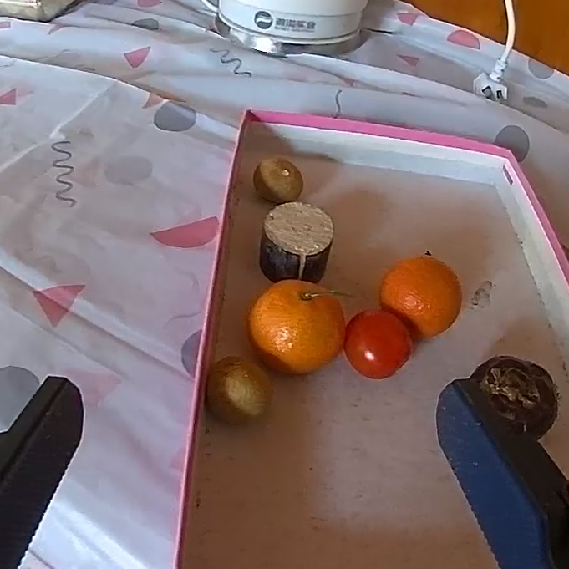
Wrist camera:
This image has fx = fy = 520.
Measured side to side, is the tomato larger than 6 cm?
No
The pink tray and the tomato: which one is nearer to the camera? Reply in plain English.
Of the pink tray and the tomato, the camera is closer to the pink tray.
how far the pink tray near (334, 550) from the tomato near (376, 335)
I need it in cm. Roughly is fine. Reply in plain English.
Measured in 3D, the distance from the pink tray near (334, 550) to the tomato near (376, 335) is 9 cm.
